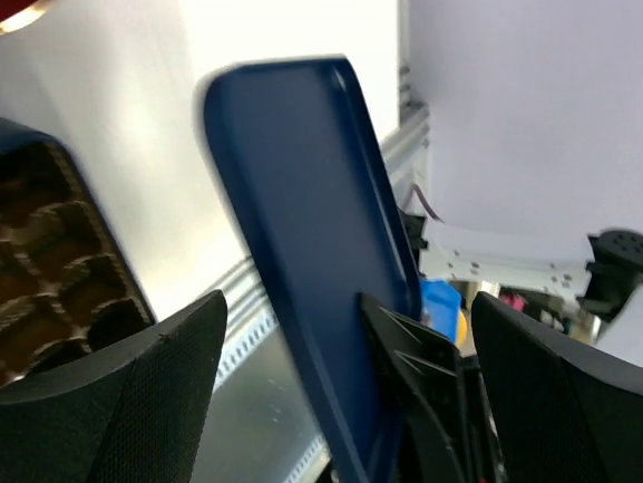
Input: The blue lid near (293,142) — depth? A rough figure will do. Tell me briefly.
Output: Estimated at 199 millimeters.
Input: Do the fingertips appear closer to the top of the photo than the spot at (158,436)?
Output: Yes.
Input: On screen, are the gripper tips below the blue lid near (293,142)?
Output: Yes.
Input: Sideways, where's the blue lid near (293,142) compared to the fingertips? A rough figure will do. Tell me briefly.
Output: 25 millimeters to the left, approximately.
